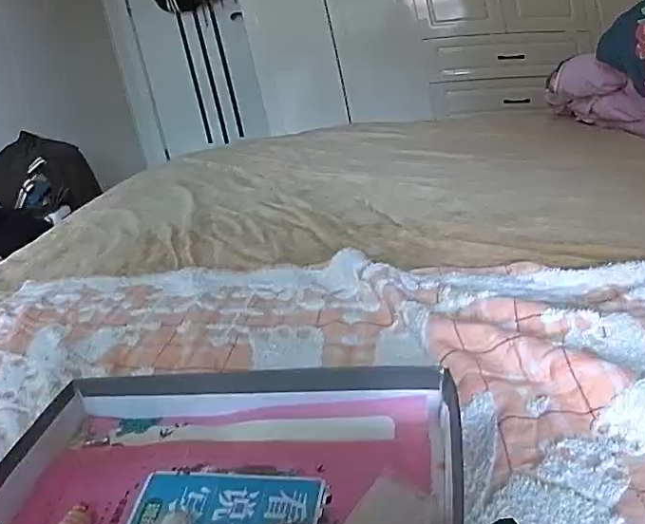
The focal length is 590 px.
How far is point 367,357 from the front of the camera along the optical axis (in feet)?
1.619

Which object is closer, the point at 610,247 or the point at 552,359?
the point at 552,359

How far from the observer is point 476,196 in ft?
3.004

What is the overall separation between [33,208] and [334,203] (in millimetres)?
1673

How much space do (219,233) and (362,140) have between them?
0.744 meters

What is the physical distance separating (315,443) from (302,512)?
0.228ft

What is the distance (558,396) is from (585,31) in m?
2.530

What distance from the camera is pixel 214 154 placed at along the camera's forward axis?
5.625ft

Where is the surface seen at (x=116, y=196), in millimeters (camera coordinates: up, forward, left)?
(172, 1377, 502)

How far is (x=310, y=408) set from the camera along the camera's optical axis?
41.6 centimetres

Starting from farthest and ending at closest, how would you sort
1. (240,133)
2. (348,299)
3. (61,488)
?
(240,133) → (348,299) → (61,488)

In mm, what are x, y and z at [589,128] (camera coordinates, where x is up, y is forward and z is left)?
(378, 1426, -717)

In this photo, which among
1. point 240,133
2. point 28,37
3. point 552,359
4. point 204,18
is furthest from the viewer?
point 240,133

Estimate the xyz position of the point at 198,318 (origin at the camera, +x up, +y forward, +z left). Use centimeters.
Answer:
(-5.9, 61.1, 13.2)

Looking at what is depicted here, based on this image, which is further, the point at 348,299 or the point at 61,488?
the point at 348,299

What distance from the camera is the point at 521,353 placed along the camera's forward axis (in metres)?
0.425

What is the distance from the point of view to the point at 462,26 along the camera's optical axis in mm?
2489

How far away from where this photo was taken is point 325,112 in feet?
9.096

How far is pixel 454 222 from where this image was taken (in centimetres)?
80.3

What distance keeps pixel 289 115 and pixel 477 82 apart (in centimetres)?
91.7

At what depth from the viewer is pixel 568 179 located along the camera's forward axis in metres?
0.960

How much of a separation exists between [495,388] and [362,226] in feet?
1.494

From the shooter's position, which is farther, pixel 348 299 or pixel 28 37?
pixel 28 37
